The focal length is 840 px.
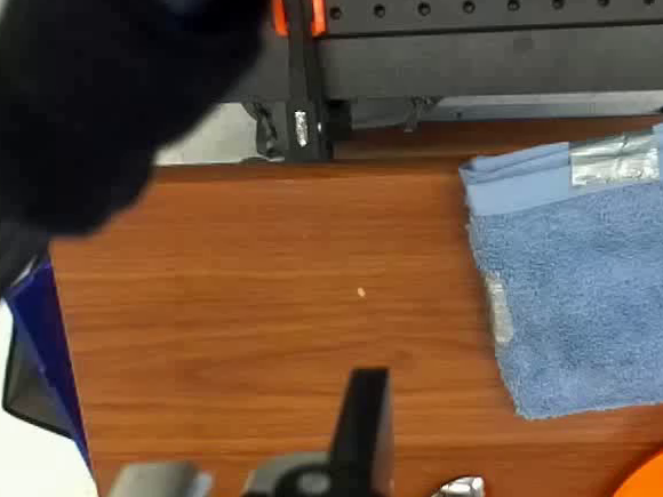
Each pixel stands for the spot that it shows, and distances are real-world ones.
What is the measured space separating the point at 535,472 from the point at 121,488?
18.25 inches

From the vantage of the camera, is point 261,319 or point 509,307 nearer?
point 509,307

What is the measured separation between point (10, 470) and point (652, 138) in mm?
1328

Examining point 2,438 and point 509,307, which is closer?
point 509,307

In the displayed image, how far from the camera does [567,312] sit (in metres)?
0.479

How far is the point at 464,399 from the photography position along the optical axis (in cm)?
53.0

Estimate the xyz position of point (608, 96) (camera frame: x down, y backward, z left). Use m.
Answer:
(-0.100, -0.532, -0.180)

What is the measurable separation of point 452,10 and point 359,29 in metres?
0.054

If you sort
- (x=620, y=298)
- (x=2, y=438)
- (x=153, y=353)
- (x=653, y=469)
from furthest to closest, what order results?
1. (x=2, y=438)
2. (x=153, y=353)
3. (x=653, y=469)
4. (x=620, y=298)

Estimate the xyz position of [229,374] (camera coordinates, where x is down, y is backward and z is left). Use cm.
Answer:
(8.1, -55.4, 6.4)

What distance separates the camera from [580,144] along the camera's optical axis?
0.461 meters

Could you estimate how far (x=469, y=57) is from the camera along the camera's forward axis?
49.3cm

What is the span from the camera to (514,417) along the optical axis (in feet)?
1.726

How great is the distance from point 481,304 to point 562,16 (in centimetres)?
17.5

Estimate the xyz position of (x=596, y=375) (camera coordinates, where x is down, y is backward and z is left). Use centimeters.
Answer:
(7.6, -48.4, -15.8)

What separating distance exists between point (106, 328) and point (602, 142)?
0.327 meters

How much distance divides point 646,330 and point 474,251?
0.113m

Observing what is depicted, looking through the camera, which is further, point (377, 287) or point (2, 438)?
point (2, 438)

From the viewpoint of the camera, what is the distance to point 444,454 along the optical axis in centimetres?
54.3

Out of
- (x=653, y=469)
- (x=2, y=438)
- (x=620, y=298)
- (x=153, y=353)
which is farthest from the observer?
(x=2, y=438)

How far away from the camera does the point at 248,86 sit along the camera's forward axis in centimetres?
51.2

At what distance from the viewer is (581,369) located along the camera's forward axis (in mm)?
485

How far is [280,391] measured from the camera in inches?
21.70
